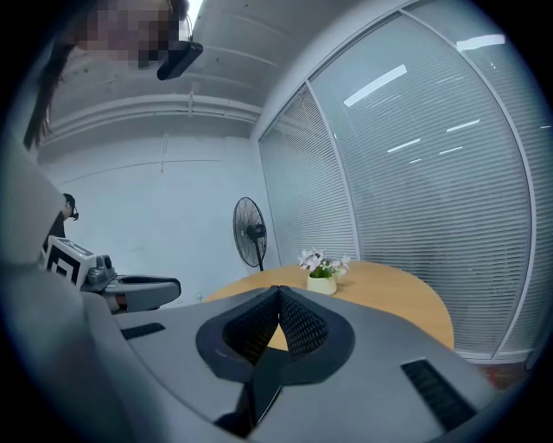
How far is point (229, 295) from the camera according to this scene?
0.595 meters

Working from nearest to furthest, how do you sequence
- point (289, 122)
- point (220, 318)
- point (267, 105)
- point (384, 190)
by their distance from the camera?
point (220, 318)
point (384, 190)
point (289, 122)
point (267, 105)

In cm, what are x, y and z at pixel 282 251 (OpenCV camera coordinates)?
(4.1, 38.8, 168.3)

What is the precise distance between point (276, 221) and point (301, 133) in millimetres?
1049

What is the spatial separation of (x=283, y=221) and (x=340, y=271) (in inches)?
44.31

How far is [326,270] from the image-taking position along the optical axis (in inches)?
18.19

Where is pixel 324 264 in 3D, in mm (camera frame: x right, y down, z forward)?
(171, 160, 464)

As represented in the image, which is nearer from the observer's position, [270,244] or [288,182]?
[288,182]

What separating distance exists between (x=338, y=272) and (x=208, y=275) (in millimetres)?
1604

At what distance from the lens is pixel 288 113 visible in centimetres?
121.8

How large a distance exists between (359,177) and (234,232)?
127.9 centimetres

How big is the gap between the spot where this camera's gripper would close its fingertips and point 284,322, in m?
0.034

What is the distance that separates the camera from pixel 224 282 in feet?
5.138

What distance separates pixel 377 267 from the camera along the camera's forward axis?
1.916 feet

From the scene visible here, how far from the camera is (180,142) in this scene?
1452 millimetres

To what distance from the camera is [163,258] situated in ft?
4.069

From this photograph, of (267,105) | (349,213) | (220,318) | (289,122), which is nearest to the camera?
(220,318)

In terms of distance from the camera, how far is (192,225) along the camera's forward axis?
1.462 meters

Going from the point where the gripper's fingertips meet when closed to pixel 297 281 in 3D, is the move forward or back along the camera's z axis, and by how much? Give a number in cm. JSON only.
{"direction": "forward", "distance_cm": 55.1}

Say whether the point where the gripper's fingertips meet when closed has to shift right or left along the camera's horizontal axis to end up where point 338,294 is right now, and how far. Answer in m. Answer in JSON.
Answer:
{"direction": "right", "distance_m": 0.244}

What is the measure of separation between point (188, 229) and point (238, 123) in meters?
1.978

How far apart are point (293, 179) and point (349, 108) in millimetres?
815

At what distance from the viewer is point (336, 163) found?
89.2 centimetres

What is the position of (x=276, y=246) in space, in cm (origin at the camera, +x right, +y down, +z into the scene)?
(-2.9, 33.5, 176.9)

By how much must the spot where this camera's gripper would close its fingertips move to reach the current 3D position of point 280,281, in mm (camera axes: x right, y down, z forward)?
(15, 285, 591)

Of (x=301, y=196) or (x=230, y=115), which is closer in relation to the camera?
(x=301, y=196)

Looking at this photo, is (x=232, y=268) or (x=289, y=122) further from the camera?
(x=232, y=268)
